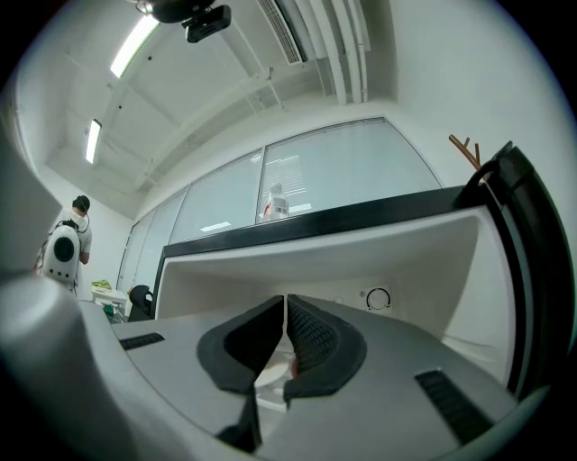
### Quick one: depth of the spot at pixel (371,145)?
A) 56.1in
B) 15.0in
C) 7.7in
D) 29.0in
D)

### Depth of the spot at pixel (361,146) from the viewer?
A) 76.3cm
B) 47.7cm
A)

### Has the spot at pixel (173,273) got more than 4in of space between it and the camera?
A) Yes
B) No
A)

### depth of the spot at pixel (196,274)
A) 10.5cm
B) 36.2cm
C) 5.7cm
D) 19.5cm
D)

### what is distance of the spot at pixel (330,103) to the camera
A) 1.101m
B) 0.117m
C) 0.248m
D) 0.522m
A)

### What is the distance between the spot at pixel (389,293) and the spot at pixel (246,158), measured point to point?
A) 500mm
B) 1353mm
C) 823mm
B)

